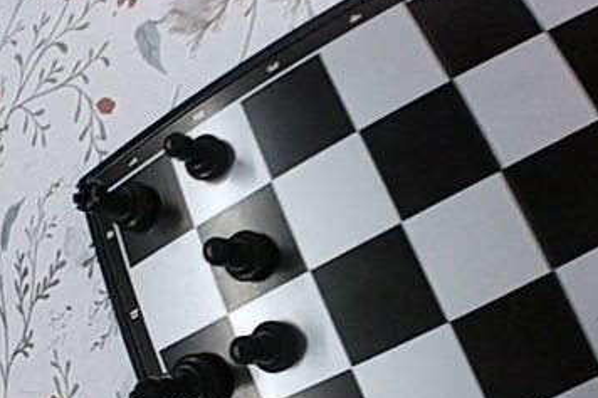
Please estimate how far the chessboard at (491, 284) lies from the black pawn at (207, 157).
97mm.
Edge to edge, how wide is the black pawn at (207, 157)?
14mm.
